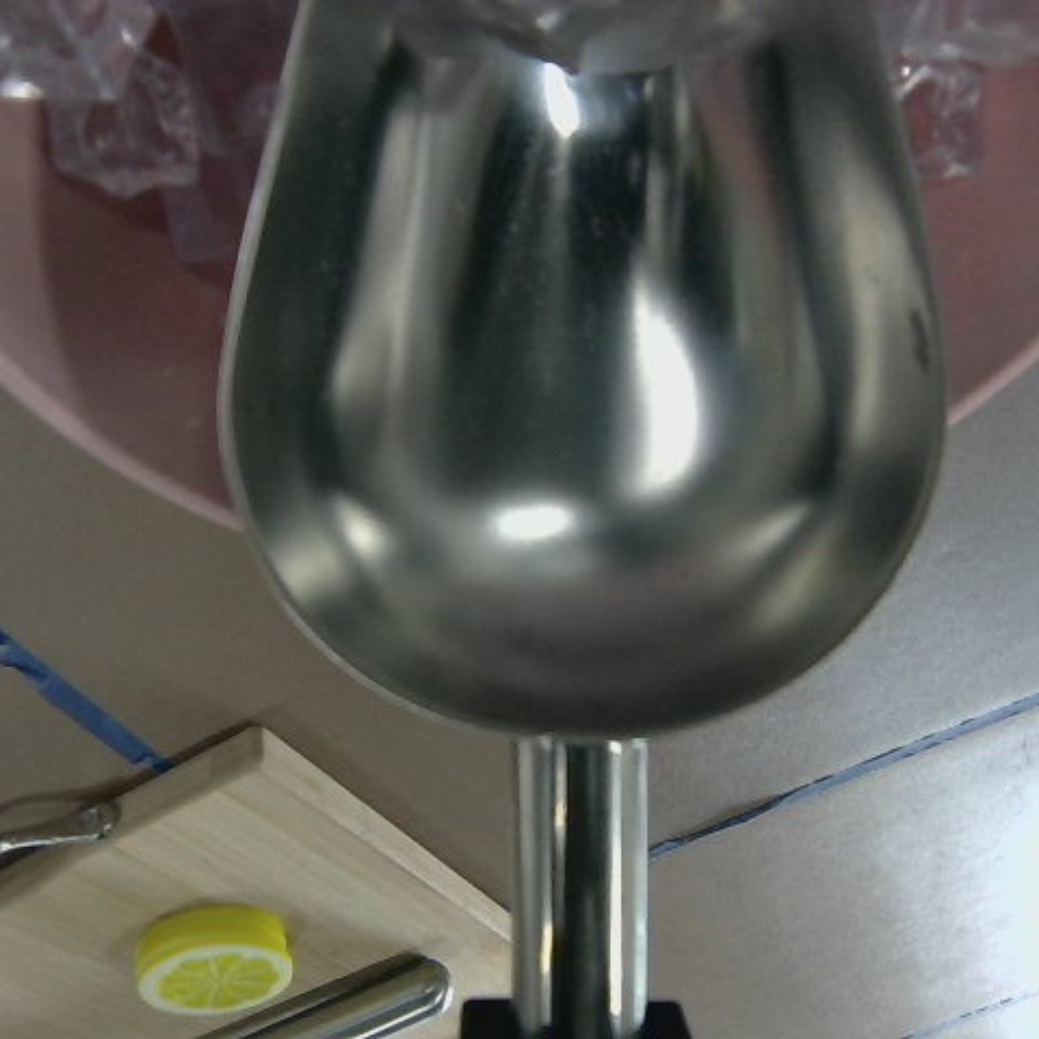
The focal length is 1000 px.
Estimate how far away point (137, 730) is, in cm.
33.8
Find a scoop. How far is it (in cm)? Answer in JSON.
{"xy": [583, 373], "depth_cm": 12.1}
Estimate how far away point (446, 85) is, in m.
0.116
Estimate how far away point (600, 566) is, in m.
0.119
